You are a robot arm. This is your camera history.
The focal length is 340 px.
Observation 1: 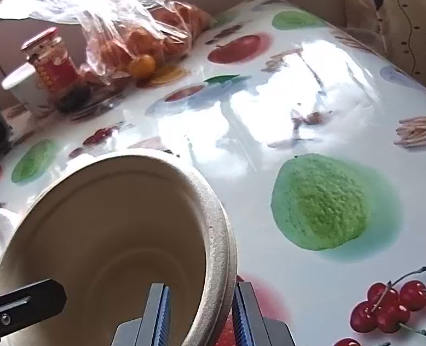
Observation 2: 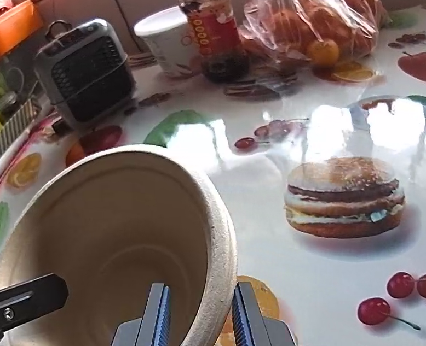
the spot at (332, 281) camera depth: 19.7 centimeters.
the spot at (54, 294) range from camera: 14.4 centimeters.
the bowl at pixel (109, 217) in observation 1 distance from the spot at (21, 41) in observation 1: 71.5 centimeters.
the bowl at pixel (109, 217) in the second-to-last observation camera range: 17.5 centimeters.
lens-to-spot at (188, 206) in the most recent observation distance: 15.0 centimeters.
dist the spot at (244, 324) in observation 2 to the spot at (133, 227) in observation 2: 9.9 centimeters.
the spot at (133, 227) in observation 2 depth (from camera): 17.5 centimeters.
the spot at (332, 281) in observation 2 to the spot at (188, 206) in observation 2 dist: 11.3 centimeters.
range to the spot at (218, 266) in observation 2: 11.0 centimeters.
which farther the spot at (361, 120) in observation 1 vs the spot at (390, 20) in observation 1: The spot at (390, 20) in observation 1.
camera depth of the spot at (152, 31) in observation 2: 43.2 centimeters.
